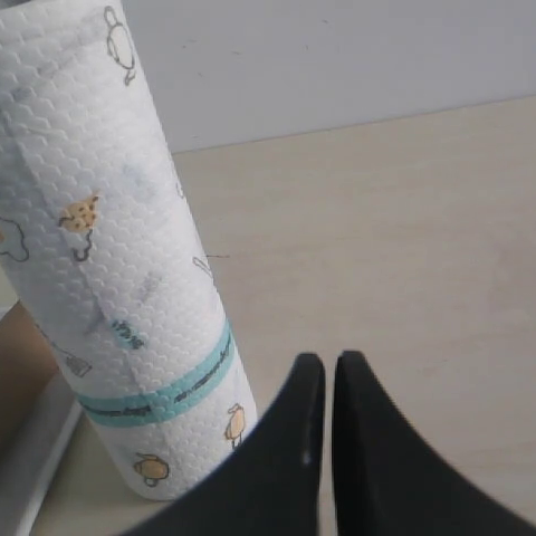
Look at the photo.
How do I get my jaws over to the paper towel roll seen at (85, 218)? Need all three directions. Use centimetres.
Left 9.2 centimetres, then up 0.8 centimetres, then forward 9.9 centimetres.
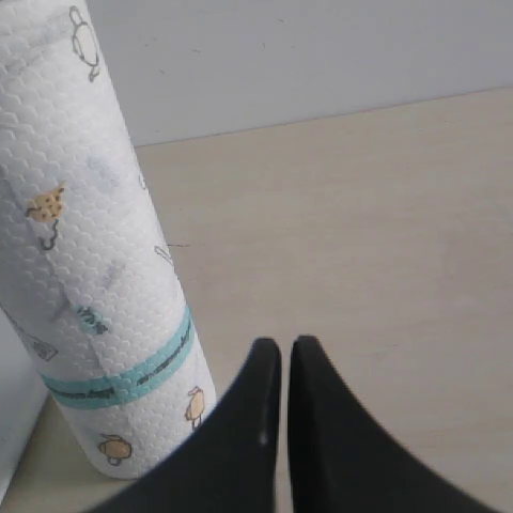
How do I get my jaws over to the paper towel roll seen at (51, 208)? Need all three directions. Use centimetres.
Left 9.2 centimetres, then up 0.8 centimetres, then forward 10.0 centimetres.
